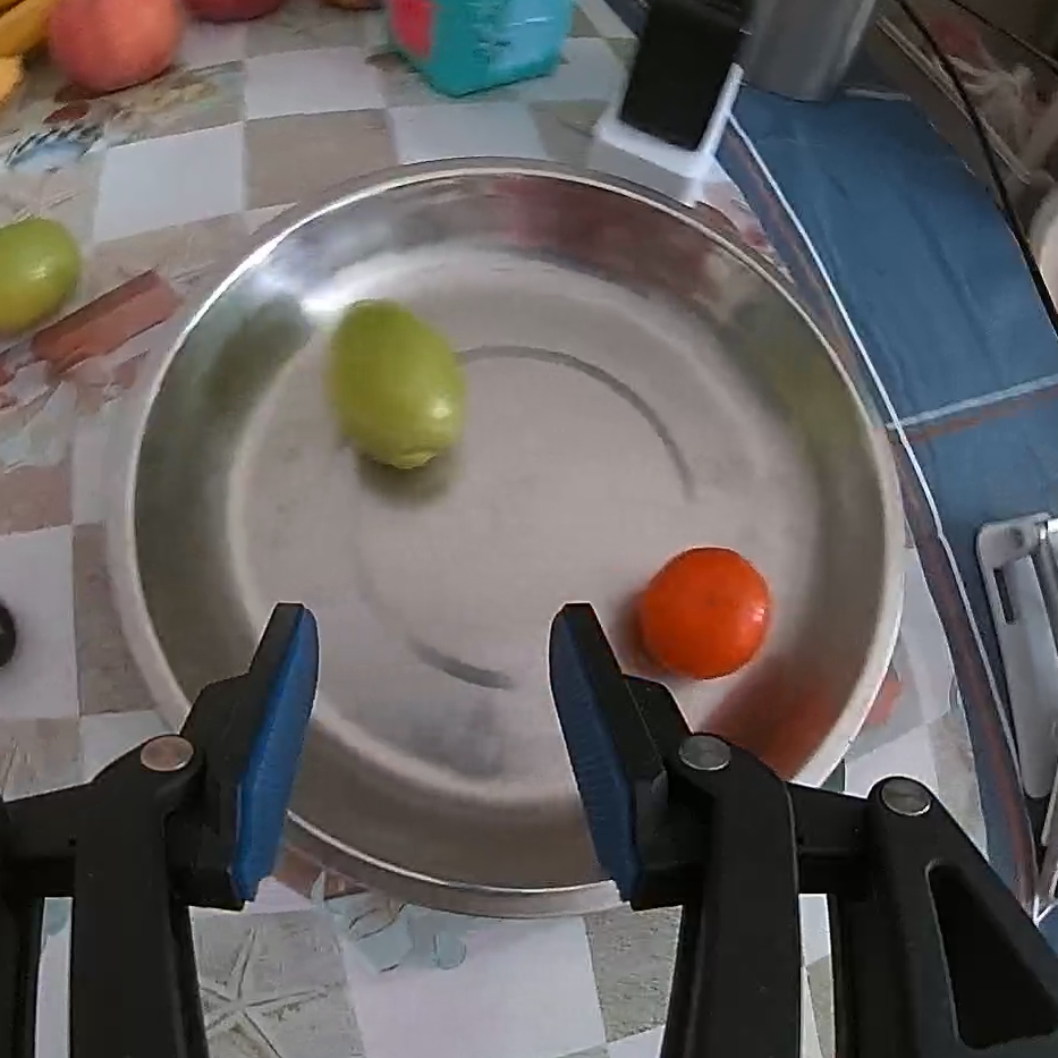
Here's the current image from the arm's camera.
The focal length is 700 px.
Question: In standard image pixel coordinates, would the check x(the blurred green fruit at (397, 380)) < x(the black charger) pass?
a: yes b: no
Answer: a: yes

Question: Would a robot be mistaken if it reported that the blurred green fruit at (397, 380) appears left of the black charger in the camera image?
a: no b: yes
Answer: a: no

